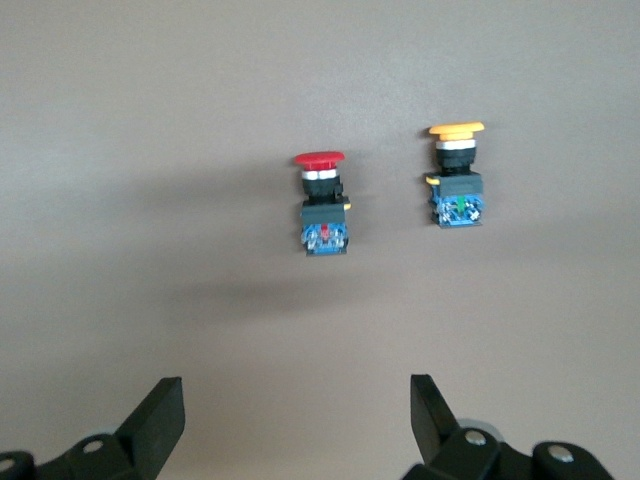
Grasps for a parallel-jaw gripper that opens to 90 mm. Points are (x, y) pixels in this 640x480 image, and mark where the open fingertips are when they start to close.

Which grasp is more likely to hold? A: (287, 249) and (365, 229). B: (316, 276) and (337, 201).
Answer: A

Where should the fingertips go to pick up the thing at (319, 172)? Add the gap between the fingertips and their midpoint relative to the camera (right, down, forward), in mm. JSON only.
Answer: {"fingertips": [[289, 205], [360, 199]], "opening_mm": 58, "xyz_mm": [2, -32, 314]}

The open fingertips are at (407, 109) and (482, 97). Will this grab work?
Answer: No

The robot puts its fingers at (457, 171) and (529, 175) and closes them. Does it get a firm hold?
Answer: No

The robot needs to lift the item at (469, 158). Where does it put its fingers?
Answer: [[411, 179], [483, 171]]

